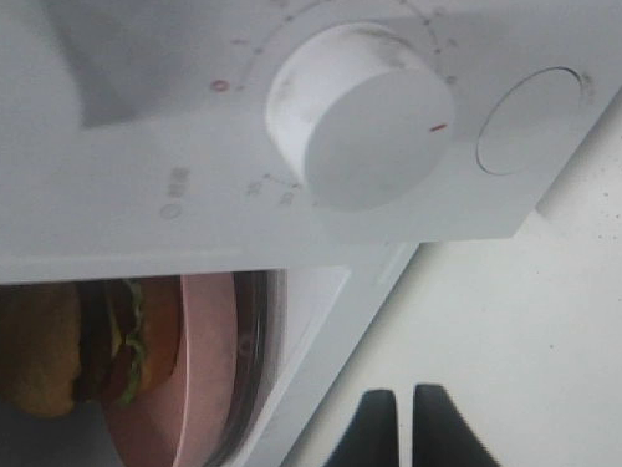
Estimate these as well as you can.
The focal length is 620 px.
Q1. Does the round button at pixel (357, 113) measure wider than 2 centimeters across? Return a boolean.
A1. true

